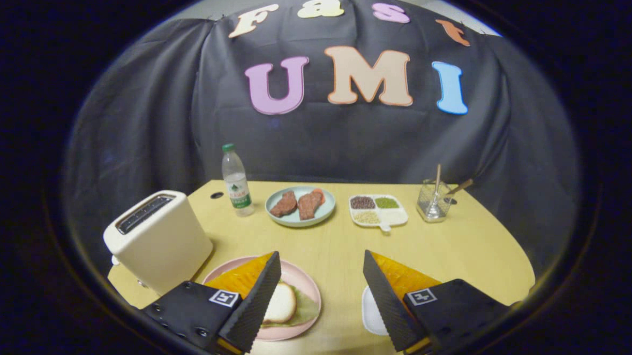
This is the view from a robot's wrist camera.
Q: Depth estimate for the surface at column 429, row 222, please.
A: Close to 417mm.
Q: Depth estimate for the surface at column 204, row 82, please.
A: Close to 689mm.
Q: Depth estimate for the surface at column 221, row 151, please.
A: Close to 835mm.
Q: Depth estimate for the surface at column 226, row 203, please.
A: Close to 585mm.
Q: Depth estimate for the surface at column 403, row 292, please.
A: Close to 68mm.
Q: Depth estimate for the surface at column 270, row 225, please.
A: Close to 460mm.
